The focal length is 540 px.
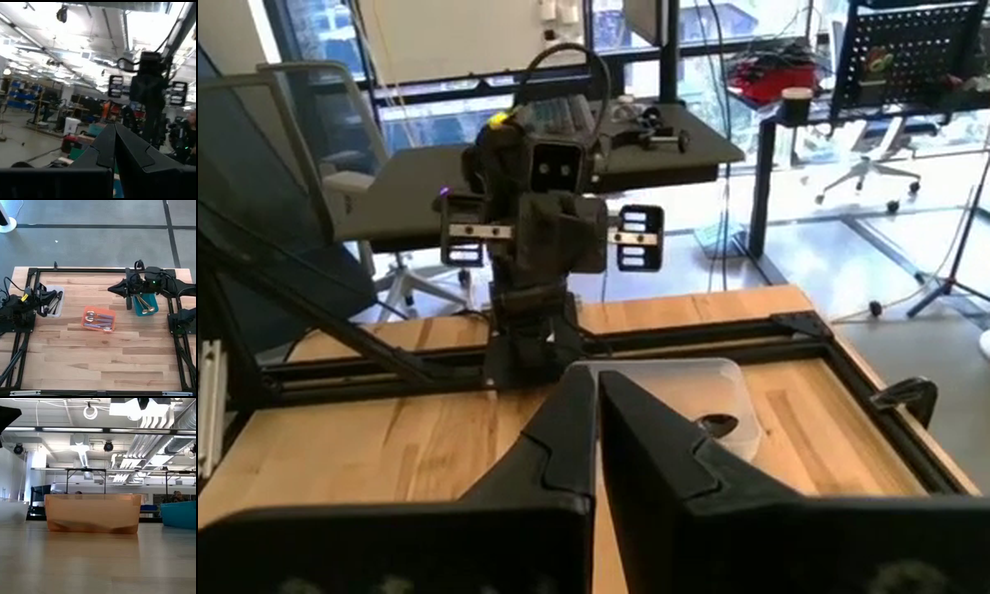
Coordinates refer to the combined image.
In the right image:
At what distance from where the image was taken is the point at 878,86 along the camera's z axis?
1999 millimetres

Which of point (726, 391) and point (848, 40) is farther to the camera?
point (848, 40)

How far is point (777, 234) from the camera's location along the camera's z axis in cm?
300.5

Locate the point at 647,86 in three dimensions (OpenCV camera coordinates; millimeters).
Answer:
(328, -1300, 3317)

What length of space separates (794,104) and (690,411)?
1850 mm

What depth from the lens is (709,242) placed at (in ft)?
9.64

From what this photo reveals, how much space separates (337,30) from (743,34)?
240.7cm

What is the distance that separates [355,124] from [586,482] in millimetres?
2134

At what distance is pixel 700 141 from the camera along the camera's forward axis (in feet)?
3.53

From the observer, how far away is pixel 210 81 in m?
1.54

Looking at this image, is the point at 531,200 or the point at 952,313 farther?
the point at 952,313

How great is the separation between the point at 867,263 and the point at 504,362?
2472 mm

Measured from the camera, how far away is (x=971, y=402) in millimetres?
1815

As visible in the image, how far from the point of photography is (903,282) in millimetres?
2479

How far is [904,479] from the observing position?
525 mm

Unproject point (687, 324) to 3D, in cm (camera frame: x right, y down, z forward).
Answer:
(13.0, 3.8, 76.0)

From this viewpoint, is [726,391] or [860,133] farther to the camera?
[860,133]
